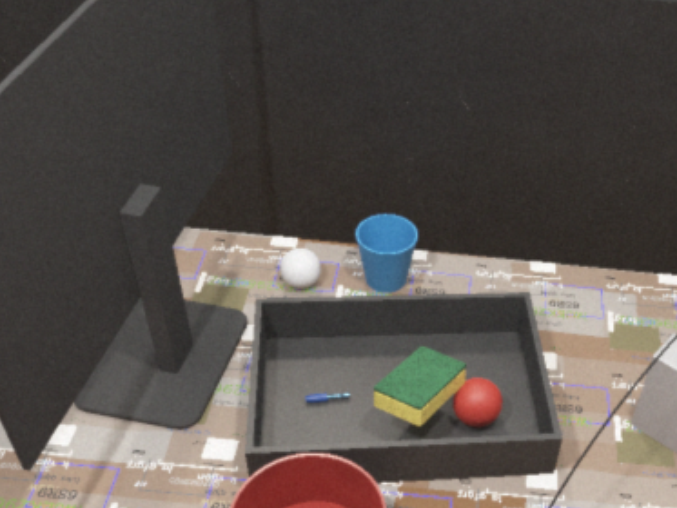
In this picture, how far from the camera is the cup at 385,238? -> 141 cm
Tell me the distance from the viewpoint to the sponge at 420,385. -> 113 cm
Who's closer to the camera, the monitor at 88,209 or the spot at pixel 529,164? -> The monitor at 88,209
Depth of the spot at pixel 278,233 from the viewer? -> 171 cm
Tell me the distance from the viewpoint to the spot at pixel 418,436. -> 118 cm
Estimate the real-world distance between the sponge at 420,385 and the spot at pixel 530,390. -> 20 cm
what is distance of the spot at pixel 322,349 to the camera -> 130 cm
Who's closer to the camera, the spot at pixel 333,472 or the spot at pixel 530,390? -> The spot at pixel 333,472
